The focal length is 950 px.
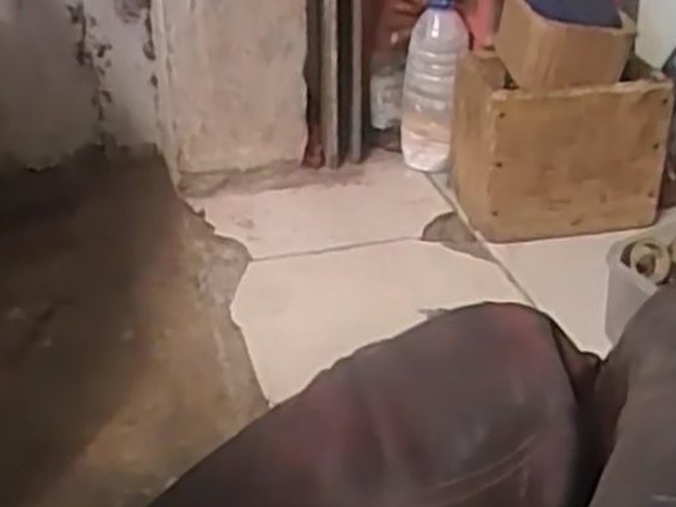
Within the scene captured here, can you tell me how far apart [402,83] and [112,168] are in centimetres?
36.4

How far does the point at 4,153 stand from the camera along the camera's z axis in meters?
1.11

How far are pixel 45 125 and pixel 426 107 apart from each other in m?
0.45

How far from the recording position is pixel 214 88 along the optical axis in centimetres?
103.6

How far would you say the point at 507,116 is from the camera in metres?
0.94

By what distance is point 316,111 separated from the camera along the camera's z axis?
112.0cm

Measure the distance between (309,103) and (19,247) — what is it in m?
0.36

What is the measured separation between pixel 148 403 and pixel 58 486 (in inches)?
3.94

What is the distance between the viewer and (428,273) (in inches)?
37.91

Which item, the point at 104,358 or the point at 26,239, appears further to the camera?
the point at 26,239

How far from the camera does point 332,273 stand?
977 mm

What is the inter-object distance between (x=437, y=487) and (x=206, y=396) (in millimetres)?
289

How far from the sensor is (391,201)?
109.3 cm

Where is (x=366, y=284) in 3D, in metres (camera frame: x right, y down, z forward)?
(0.029, 0.031, 0.956)

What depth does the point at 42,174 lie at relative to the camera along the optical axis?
112.8 centimetres

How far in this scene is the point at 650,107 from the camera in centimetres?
95.4

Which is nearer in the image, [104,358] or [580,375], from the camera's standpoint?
[580,375]

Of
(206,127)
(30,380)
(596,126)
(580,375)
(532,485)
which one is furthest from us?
(206,127)

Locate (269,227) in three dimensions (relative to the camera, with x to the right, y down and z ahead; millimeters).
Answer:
(-74, -28, 1027)

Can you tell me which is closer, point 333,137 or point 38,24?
point 38,24

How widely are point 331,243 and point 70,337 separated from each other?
280mm

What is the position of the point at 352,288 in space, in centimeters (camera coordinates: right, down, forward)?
(1.4, 3.5, 95.5)

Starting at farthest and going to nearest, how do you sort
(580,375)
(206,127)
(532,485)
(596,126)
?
(206,127)
(596,126)
(580,375)
(532,485)
